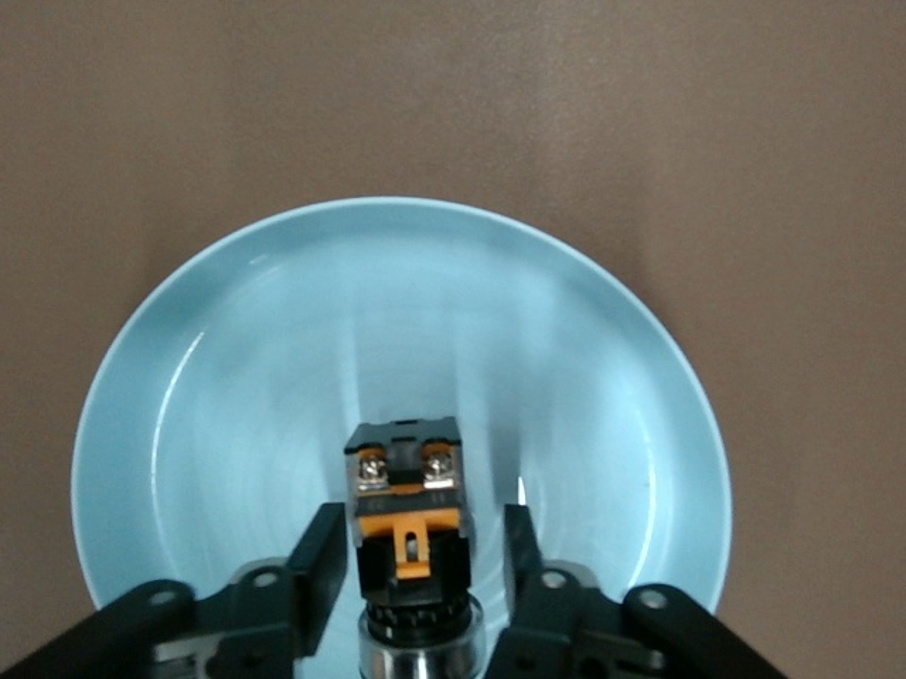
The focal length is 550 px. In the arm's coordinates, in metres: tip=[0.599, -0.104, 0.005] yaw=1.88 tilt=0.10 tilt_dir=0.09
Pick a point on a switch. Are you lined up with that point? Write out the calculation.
Switch: at (408, 511)
Where the gripper would land: (423, 552)
Gap right in the image ≈ -0.001 m
Gap up in the image ≈ 0.028 m
Image right, in the arm's axes = (cos(yaw), sin(yaw)) = (cos(1.88), sin(1.88)) = (-0.304, 0.953)
Image up, in the arm's axes = (-sin(yaw), cos(yaw)) = (-0.953, -0.304)
Move = gap right × image right + gap up × image up = -0.001 × (-0.304, 0.953) + 0.028 × (-0.953, -0.304) = (-0.026, -0.009) m
Goal = tip + move = (0.599, -0.104) + (-0.026, -0.009) = (0.573, -0.113) m
Distance to move = √((-0.026)² + (-0.009)²) = 0.028 m
Lined up (within 0.02 m)? 0.028 ≥ 0.02, so no
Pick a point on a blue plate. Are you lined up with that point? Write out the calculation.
Blue plate: at (285, 355)
Where the gripper would land: (423, 552)
Gap right in the image ≈ -0.040 m
Gap up in the image ≈ 0.060 m
Image right, in the arm's axes = (cos(yaw), sin(yaw)) = (cos(1.88), sin(1.88)) = (-0.304, 0.953)
Image up, in the arm's axes = (-sin(yaw), cos(yaw)) = (-0.953, -0.304)
Move = gap right × image right + gap up × image up = -0.040 × (-0.304, 0.953) + 0.060 × (-0.953, -0.304) = (-0.045, -0.056) m
Goal = tip + move = (0.599, -0.104) + (-0.045, -0.056) = (0.554, -0.160) m
Distance to move = √((-0.045)² + (-0.056)²) = 0.072 m
Lined up (within 0.02 m)? 0.072 ≥ 0.02, so no
